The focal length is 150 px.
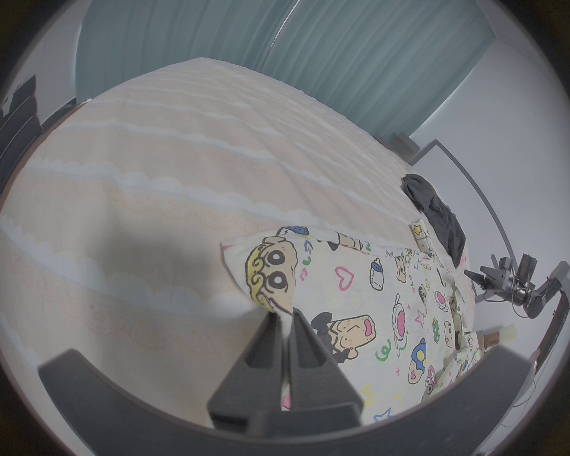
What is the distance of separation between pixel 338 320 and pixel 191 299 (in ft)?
0.321

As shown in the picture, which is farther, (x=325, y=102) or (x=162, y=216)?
(x=325, y=102)

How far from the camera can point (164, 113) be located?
138 millimetres

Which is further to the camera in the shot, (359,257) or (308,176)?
(308,176)

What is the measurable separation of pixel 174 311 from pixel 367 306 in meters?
0.142

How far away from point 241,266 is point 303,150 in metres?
0.210

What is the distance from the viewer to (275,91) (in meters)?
0.419

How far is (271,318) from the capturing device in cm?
7.5

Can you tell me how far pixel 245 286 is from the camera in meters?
0.083

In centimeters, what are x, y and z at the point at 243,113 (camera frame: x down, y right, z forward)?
(-19.1, -6.9, 21.6)

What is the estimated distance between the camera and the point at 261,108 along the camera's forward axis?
262 millimetres

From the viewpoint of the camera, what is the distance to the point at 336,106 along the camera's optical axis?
1.065 metres

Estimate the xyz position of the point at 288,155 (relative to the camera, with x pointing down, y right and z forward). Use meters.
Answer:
(-0.097, 0.005, 0.195)

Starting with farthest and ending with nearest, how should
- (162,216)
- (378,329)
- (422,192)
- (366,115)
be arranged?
(366,115) → (422,192) → (378,329) → (162,216)

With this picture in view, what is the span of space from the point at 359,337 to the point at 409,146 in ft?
6.705

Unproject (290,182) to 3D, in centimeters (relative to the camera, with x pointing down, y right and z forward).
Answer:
(-4.9, 0.6, 16.4)

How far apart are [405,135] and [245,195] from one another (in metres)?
2.139

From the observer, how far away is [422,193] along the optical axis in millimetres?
475

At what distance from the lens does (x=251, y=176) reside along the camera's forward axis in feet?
0.467

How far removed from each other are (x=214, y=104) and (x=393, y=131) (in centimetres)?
200.5

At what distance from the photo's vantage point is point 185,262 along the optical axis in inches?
3.15

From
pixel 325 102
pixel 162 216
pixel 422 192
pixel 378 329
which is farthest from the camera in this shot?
pixel 325 102

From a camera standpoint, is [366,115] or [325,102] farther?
[366,115]
